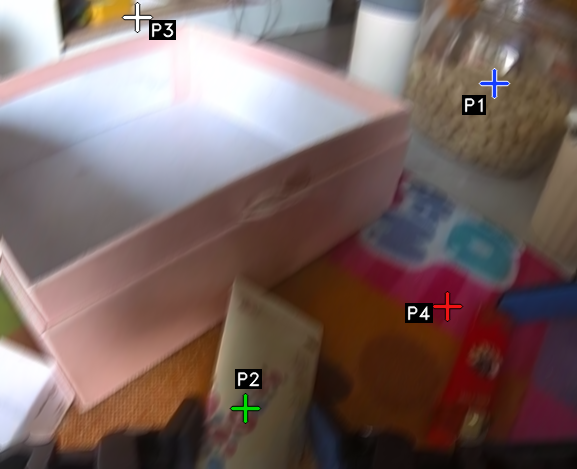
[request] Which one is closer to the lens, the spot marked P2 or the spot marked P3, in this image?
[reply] The spot marked P2 sits closer.
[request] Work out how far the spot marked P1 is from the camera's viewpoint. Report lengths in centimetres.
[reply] Roughly 47.4 cm.
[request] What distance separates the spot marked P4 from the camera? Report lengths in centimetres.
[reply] About 20.2 cm from the camera.
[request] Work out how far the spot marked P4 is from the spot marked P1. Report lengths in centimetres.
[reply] roughly 38.6 cm
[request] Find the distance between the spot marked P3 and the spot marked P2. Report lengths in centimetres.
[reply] About 194.1 cm, straight-line.
